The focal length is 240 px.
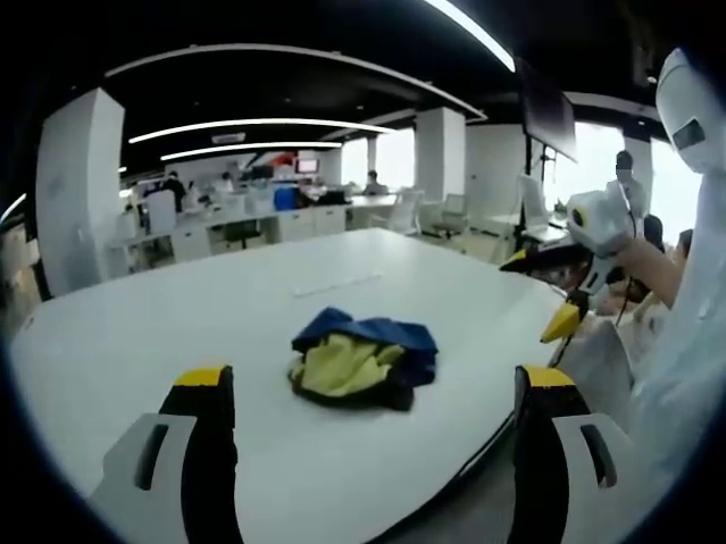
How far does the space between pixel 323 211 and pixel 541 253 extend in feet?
8.262

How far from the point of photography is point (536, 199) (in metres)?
0.823

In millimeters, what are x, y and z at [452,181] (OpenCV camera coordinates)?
(1703, -1730, 4136)

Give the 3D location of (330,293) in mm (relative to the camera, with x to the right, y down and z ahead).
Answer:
(-92, 60, 667)

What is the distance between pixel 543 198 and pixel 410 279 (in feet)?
2.726

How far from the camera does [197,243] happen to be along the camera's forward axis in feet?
6.416

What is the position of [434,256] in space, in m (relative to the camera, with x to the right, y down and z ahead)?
(0.298, -0.066, 0.974)

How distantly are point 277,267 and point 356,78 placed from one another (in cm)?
345.1

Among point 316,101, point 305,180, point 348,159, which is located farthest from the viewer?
point 348,159

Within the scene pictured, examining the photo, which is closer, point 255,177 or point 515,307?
point 515,307

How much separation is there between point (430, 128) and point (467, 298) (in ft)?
14.513

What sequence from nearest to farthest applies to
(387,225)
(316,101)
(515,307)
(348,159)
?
(515,307) < (387,225) < (316,101) < (348,159)

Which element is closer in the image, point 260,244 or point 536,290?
point 536,290

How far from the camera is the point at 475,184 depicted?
4.512 metres

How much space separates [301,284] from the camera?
2.372ft

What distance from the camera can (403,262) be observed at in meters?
0.907

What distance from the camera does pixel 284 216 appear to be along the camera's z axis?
7.802 feet

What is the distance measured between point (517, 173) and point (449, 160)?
1430mm

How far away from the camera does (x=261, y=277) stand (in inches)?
30.26

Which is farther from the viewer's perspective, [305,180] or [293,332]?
[305,180]

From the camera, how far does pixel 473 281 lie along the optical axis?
28.90 inches

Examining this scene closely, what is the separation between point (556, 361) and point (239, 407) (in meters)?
0.592

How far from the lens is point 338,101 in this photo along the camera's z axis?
374.9cm
